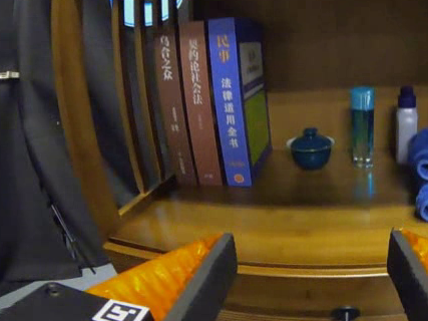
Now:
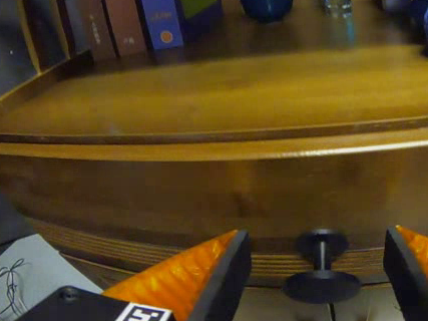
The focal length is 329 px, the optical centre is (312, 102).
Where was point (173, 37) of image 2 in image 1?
[244, 179]
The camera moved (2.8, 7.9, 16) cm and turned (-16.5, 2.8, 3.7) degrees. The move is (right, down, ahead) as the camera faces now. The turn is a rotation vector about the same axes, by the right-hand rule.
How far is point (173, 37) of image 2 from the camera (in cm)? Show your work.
Match in image 1: (244, 179)
Lens distortion: too large to triangulate
Depth: about 32.8 cm
